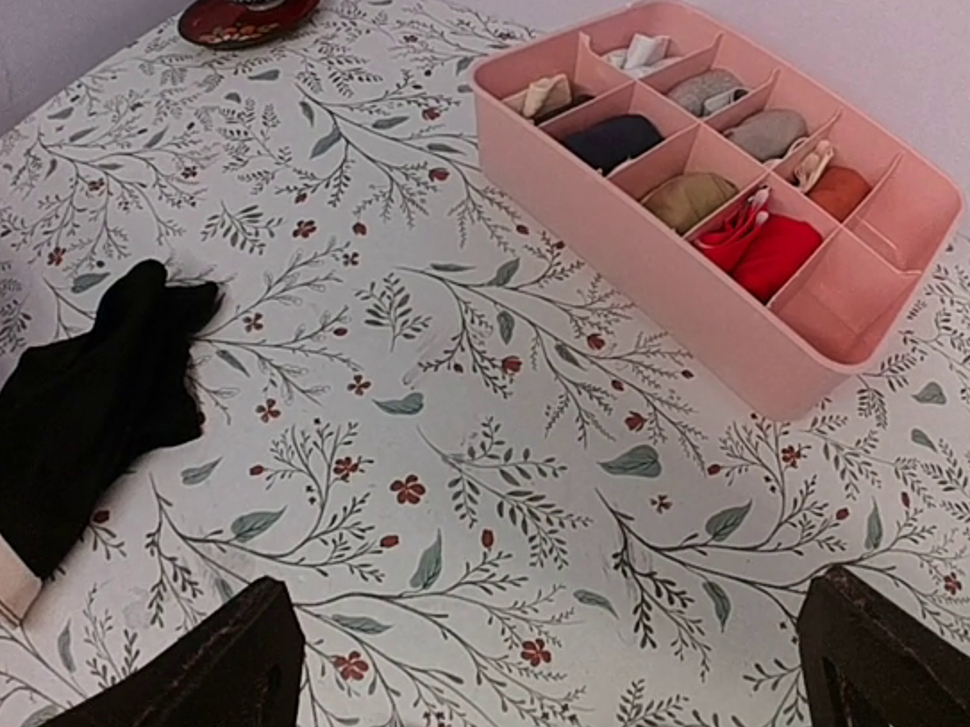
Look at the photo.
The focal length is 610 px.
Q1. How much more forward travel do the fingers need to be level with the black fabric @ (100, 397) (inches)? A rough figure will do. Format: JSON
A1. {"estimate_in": 6}

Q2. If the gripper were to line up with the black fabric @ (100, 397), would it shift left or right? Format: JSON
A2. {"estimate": "left"}

